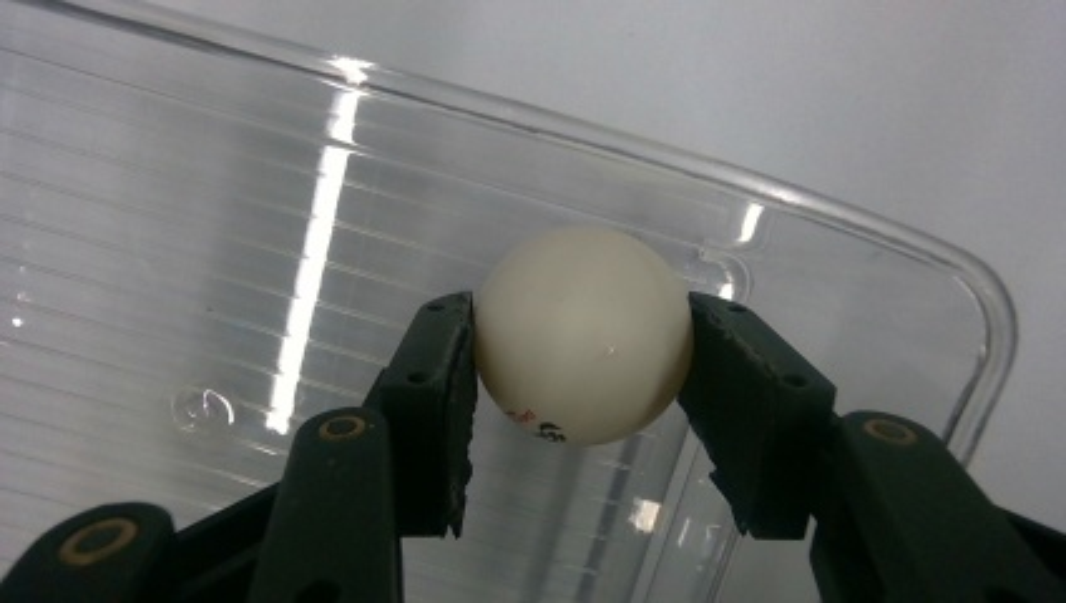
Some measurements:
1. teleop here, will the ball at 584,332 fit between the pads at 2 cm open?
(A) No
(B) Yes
A
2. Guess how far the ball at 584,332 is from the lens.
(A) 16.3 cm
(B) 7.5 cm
B
